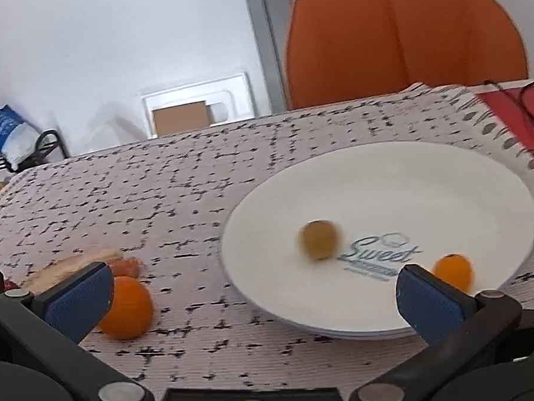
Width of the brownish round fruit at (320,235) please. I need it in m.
0.027 m
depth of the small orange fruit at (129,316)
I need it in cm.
26.0 cm
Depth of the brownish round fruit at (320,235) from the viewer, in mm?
292 mm
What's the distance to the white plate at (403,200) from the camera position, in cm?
32.4 cm
